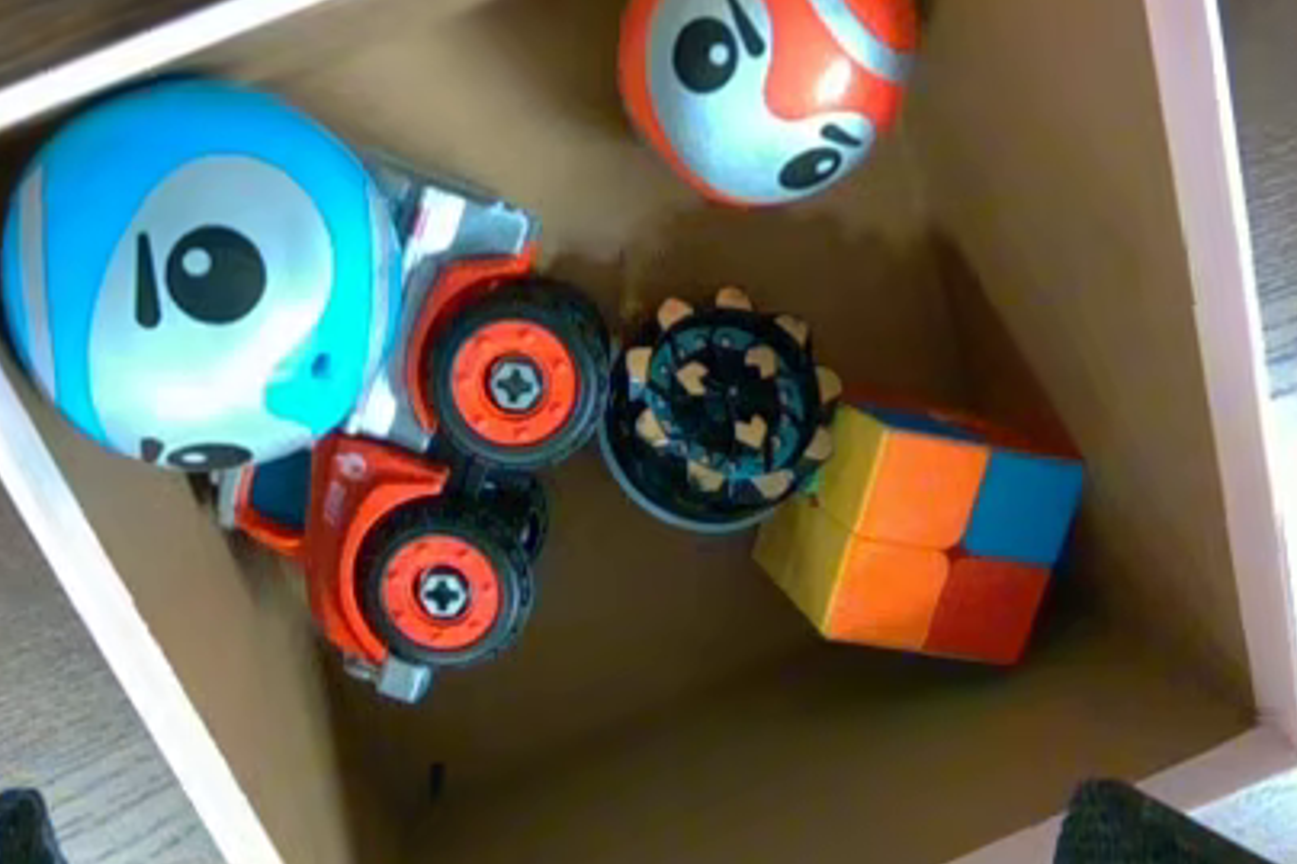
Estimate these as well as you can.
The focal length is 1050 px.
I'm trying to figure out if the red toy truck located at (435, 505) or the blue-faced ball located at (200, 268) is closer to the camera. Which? The blue-faced ball is nearer the lens.
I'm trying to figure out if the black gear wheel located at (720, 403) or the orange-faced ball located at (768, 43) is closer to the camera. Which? The orange-faced ball is nearer the lens.
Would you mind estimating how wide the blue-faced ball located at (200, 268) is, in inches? Approximately 2.1 inches.
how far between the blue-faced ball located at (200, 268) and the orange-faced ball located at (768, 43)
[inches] About 4.3 inches apart.
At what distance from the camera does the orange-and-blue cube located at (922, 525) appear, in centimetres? Close to 22.8 centimetres.
